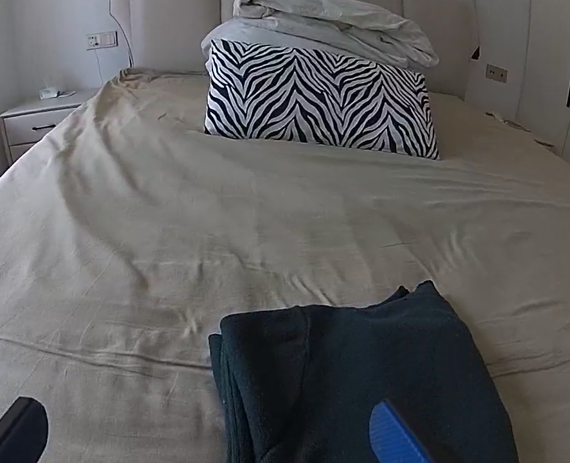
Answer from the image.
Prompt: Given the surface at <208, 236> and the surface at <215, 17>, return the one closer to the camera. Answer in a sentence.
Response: It looks like the surface at <208, 236> is nearer.

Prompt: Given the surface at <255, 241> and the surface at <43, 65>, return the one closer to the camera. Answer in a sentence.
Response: It looks like the surface at <255, 241> is nearer.

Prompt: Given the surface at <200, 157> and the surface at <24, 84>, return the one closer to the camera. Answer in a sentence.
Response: It looks like the surface at <200, 157> is nearer.

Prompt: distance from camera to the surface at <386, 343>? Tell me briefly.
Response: 12.7 inches from the camera.

